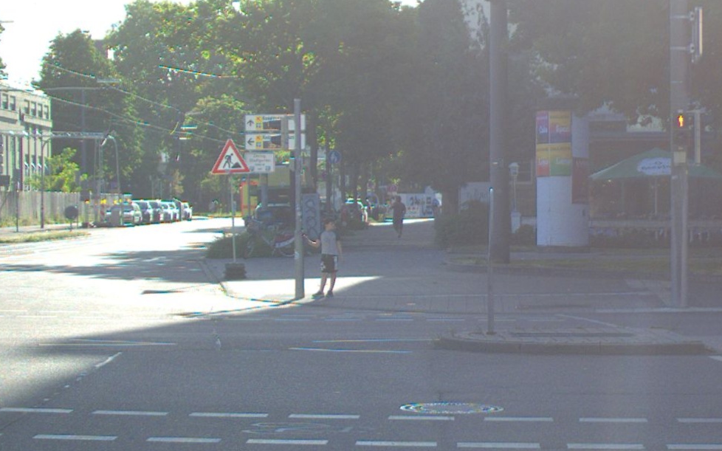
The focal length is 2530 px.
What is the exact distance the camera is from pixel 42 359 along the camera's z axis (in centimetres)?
2380

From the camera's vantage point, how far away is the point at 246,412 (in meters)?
18.5

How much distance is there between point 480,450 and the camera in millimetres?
16208

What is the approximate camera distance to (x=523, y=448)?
16.4 meters

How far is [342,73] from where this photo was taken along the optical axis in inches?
3028

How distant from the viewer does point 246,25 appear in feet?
251

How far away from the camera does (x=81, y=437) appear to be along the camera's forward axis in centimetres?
1653

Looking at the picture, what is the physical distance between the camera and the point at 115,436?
16.6 m

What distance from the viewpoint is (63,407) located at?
18693 mm

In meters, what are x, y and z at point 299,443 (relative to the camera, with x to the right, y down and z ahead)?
(-0.40, 1.41, 16.43)

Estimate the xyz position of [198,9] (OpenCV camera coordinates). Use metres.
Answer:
(-5.04, -6.66, 79.10)
